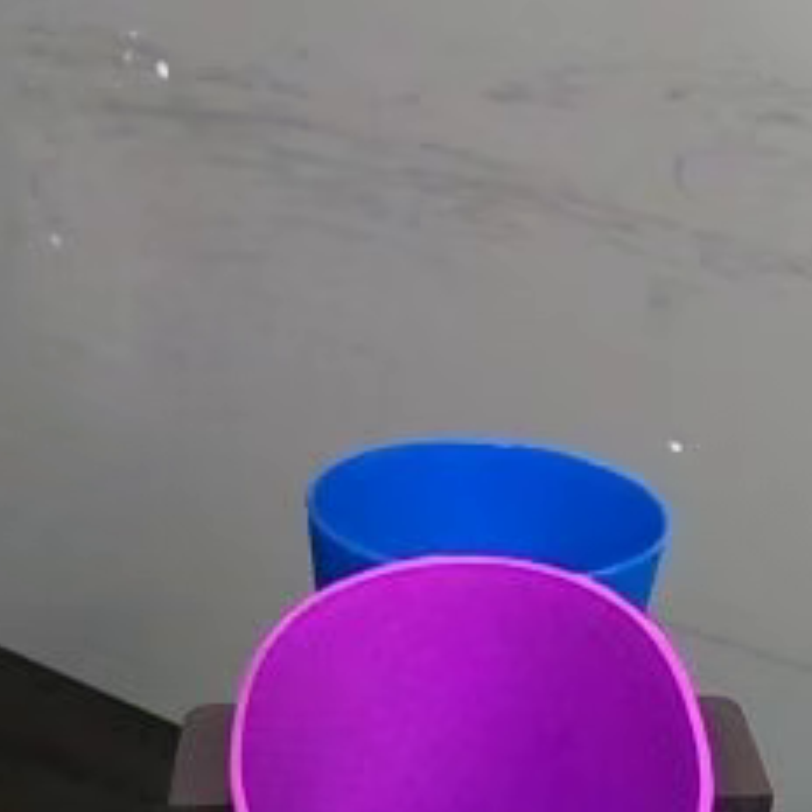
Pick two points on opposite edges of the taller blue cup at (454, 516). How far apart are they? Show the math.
Physical size ~ 6.3 cm
Edge pixels: (308, 507), (668, 531)
Size in pixels = sqrt((668 - 308)**2 + (531 - 507)**2) = 361 px
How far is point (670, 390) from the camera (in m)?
0.651
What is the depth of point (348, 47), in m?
0.711
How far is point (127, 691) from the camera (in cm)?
91.9
